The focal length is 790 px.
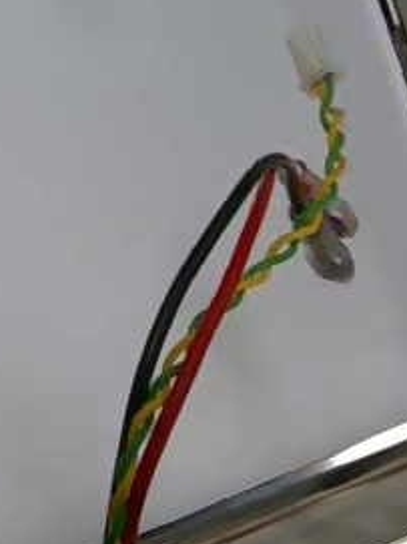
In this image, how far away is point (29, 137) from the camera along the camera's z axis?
8.68 inches

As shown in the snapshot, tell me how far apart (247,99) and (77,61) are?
0.158ft

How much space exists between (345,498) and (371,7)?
0.143 meters

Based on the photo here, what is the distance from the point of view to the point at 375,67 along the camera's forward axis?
23.0 centimetres

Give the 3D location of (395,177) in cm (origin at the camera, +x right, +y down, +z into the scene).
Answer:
(5.4, -2.7, 23.6)

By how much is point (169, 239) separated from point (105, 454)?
2.73 inches

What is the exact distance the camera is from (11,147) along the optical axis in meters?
0.220

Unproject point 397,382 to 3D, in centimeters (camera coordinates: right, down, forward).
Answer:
(5.9, 3.4, 24.9)

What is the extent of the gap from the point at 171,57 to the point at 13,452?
12.6cm

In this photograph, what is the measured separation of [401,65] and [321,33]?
0.080 feet

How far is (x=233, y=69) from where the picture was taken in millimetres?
225

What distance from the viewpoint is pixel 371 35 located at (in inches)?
8.97

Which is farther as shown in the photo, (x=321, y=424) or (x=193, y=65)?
(x=321, y=424)

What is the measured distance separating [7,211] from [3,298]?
2.5cm

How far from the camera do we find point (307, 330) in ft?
0.792

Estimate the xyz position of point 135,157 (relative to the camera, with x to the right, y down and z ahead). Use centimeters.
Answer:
(-2.0, -3.2, 22.5)

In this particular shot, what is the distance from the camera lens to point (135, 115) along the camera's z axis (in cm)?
22.3

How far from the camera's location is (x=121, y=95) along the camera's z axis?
222 mm

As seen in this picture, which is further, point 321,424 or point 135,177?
point 321,424

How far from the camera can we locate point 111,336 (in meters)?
0.234

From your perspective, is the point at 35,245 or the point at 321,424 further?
the point at 321,424
